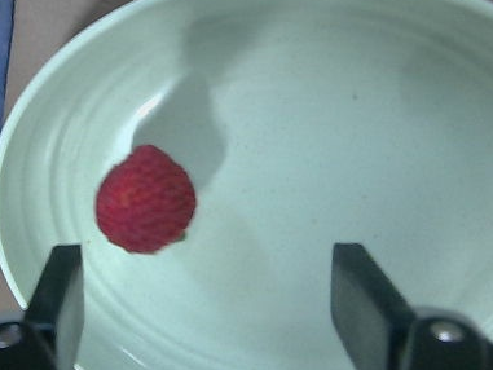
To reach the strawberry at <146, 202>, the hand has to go left.
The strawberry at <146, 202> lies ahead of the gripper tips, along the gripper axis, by 0.023 meters.
